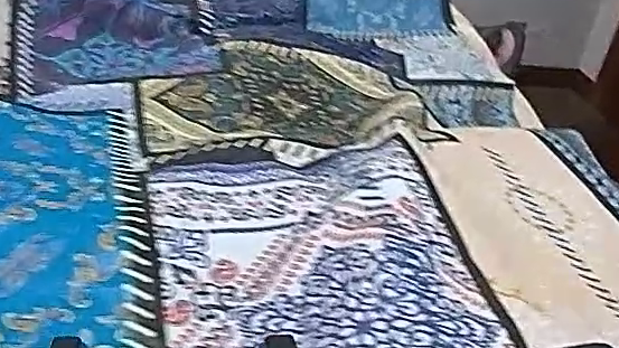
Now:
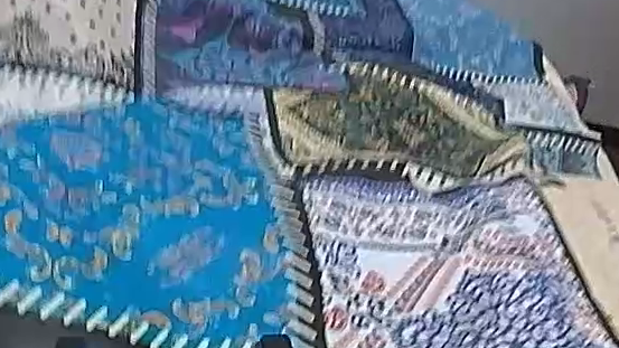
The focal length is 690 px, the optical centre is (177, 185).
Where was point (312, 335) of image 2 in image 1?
[151, 332]
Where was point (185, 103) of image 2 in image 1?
[48, 106]
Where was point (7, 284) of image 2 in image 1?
out of view
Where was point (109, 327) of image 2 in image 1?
out of view
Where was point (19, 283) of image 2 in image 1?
out of view
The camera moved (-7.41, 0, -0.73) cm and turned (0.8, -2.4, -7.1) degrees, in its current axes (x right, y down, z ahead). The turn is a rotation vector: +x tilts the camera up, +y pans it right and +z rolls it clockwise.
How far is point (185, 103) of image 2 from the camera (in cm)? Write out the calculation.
Same point in image 1: (48, 106)
Lens distortion: small
Corrected for the turn = (48, 106) rotated by (-0.8, 2.4, 7.1) degrees = (88, 103)
Shift in x = 88 − 185 = -97 px
Pixels from centre = 88 − 177 = -89 px
Depth = (focal length × move right − pixels from centre × move ahead) ÷ shift = (690 × (-7.41) − (-89) × (-0.73)) ÷ (-97) = (-5112.9 − 64.97) ÷ (-97) = -5177.87 ÷ (-97) = 53.4 cm
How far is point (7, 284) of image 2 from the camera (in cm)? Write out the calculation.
Same point in image 1: out of view, so can't triangulate
Depth by eye ≈ 29.2 cm
